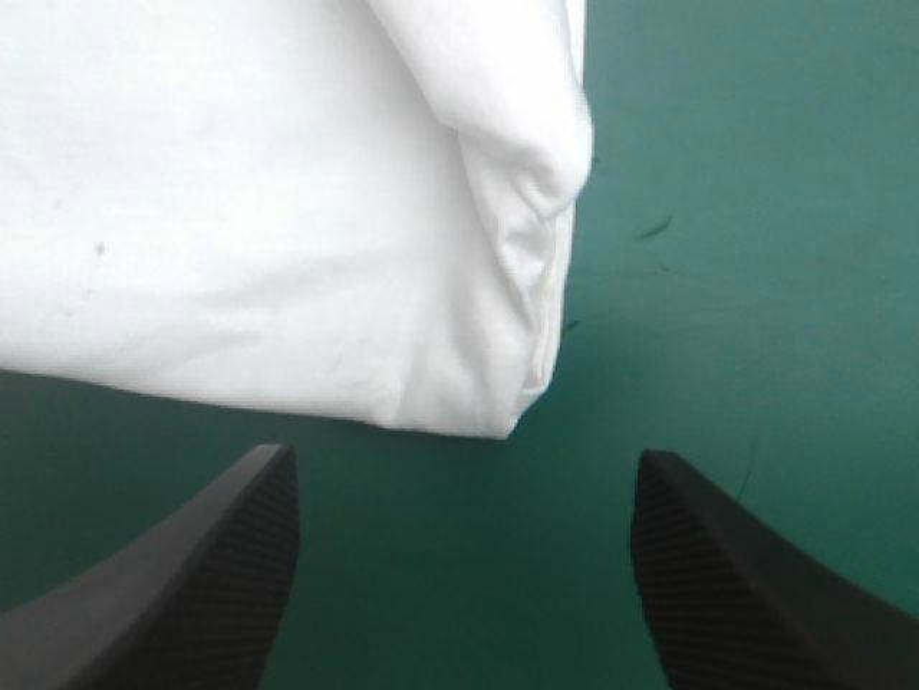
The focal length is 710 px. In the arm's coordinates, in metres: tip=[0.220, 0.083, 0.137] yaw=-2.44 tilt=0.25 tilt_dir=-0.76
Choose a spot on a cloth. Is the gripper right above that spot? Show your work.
Cloth: pixel (297, 207)
Where the gripper would land: (469, 412)
Error right in the picture ≈ -0.043 m
Error up in the picture ≈ 0.051 m
Picture right, in the arm's axes = (cos(yaw), sin(yaw)) = (cos(-2.44), sin(-2.44)) = (-0.764, -0.645)
Picture up, in the arm's axes = (-sin(yaw), cos(yaw)) = (0.645, -0.764)
Move = error right × picture right + error up × picture up = -0.043 × (-0.764, -0.645) + 0.051 × (0.645, -0.764) = (0.066, -0.011) m
Target = tip + move = (0.220, 0.083) + (0.066, -0.011) = (0.286, 0.072) m
Distance to move = √(0.066² + (-0.011)²) = 0.067 m
Lined up (within 0.02 m)? 0.067 ≥ 0.02, so no
